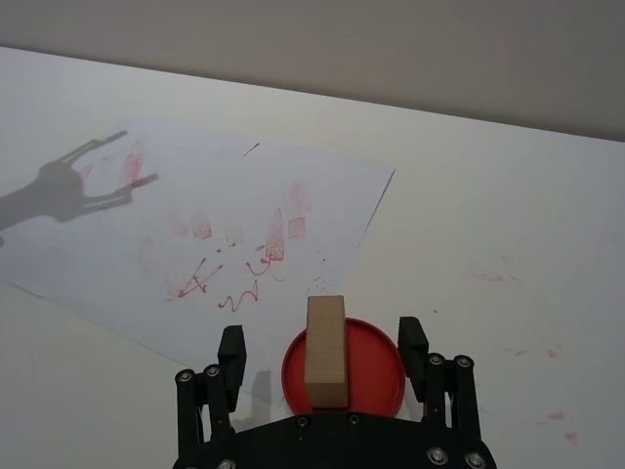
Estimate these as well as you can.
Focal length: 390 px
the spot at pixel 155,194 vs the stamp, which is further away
spot at pixel 155,194
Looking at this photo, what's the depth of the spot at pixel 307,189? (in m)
0.324
